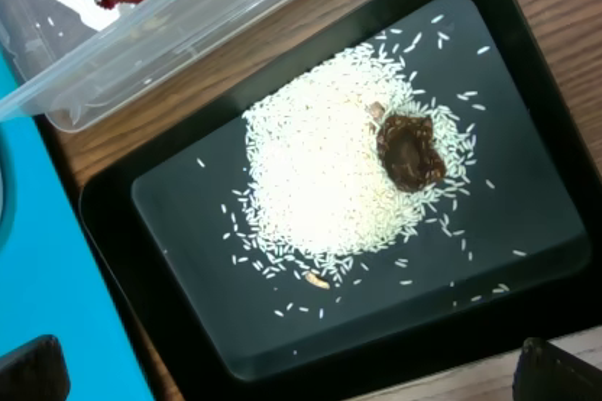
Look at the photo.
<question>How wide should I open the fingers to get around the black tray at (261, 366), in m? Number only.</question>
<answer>0.277</answer>
